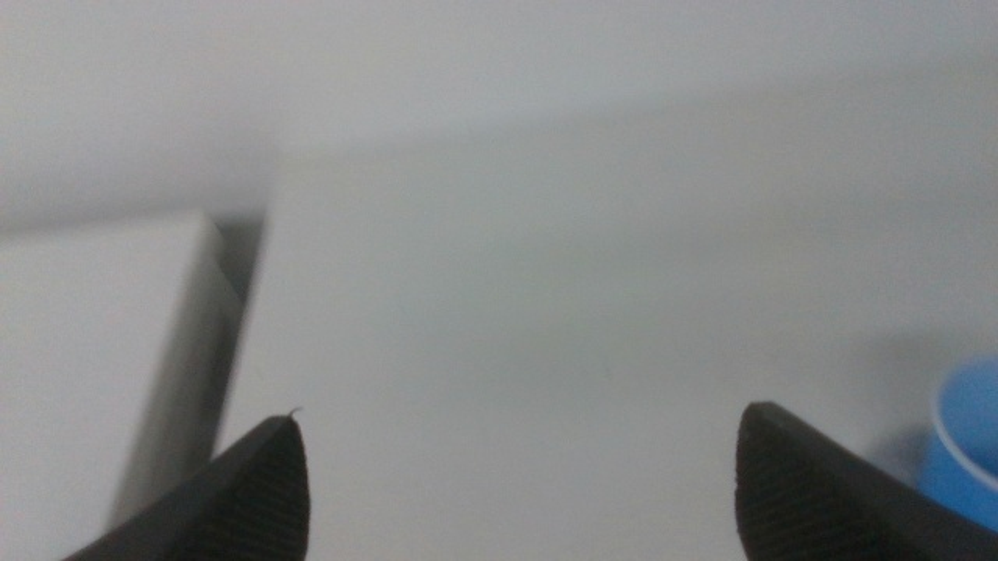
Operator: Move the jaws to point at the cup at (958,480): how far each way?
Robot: Right by 180 mm, down by 109 mm
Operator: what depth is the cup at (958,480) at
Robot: ~284 mm
